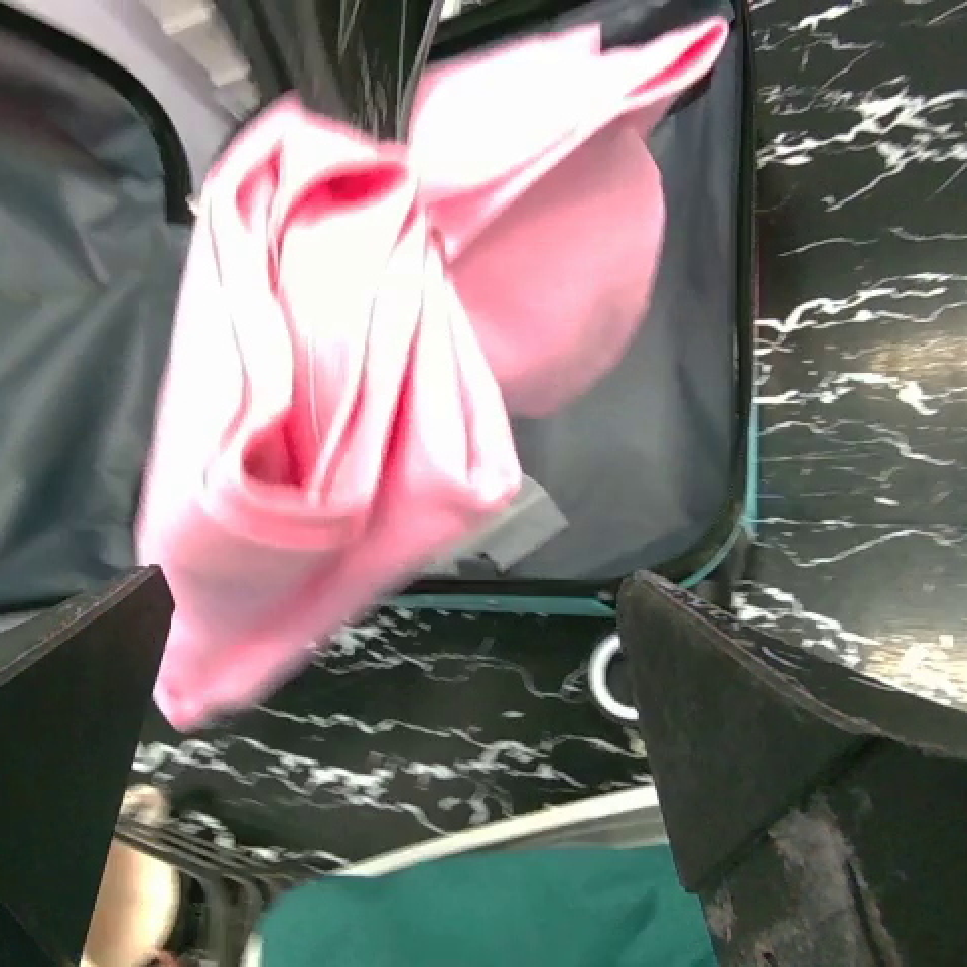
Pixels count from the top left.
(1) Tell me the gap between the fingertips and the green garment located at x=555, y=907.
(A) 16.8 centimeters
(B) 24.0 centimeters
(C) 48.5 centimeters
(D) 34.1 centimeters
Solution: B
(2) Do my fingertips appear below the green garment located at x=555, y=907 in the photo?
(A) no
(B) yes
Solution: A
